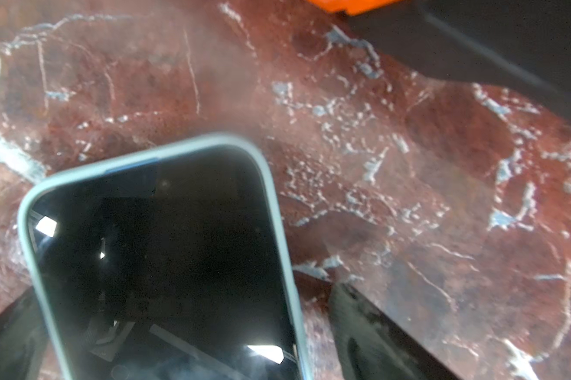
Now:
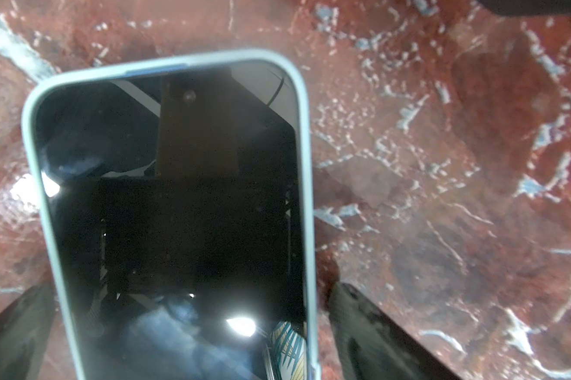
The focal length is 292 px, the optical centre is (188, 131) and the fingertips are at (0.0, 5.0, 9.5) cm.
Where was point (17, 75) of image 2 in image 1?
[12, 177]
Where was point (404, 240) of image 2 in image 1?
[390, 284]
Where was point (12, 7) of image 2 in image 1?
[3, 119]
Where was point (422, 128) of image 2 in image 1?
[388, 178]
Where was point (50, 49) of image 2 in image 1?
[40, 150]
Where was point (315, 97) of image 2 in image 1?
[282, 162]
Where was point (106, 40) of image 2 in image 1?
[88, 136]
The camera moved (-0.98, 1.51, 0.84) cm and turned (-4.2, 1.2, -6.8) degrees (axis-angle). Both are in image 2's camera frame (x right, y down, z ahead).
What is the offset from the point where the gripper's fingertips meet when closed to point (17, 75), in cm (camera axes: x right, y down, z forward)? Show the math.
Same point in image 1: (12, 177)
Lens distortion: small, but non-square pixels can throw off triangulation
Depth ≈ 8.5 cm
Right of the camera = (x - centre x) · depth / focal length = (17 - 188) · 8.5 / 292 = -5.0 cm
Down from the camera = (y - centre y) · depth / focal length = (75 - 131) · 8.5 / 292 = -1.6 cm
From the fingertips = (right, down, depth) - fingertips = (-5.0, -1.6, 8.5) - (0.0, 5.0, 9.5) = (-5.0, -6.6, -1.0) cm
Would closing now pinch that exact spot? no
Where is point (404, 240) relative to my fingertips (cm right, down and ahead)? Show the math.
Same point in image 1: (390, 284)
Lens distortion: small
With the camera's turn undone = (390, 284) rotated by (4.2, -1.2, 6.8) degrees = (357, 277)
Disparity in x = 357 - 404 = -47 px
Pixels from centre = 357 - 188 = 169 px
Depth = (focal length · move right - pixels from centre · move ahead) / disparity = (292 · (-0.98) - 169 · 0.84) / (-47) = (-286.16 - 141.96) / (-47) = -428.12 / (-47) = 9.1 cm
Right of the camera ≈ 6.8 cm
Down from the camera ≈ 3.2 cm
From the fingertips = (right, down, depth) - fingertips = (6.8, 3.2, 9.1) - (0.0, 5.0, 9.5) = (6.8, -1.8, -0.4) cm
Would closing now pinch that exact spot? no
